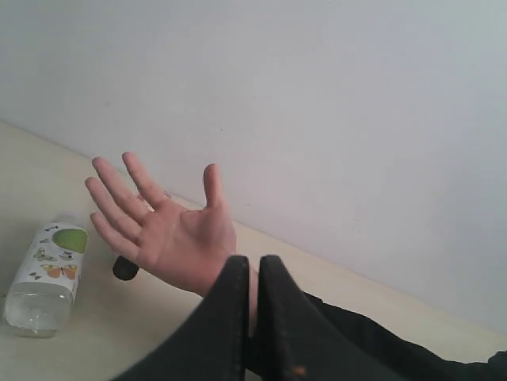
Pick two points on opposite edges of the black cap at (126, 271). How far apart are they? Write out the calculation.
True size ~ 2.9 cm
Opposite edges: (114, 264), (135, 276)
Size in pixels = sqrt((135 - 114)**2 + (276 - 264)**2) = 24 px
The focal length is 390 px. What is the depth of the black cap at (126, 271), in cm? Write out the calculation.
Depth = focal length * true size / size in pixels = 390 * 2.9 / 24 = 47.1 cm
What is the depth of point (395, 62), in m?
0.608
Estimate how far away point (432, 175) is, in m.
0.649
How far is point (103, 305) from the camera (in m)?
0.477
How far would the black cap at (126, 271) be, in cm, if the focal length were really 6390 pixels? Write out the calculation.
Depth = focal length * true size / size in pixels = 6390 * 2.9 / 24 = 772.1 cm
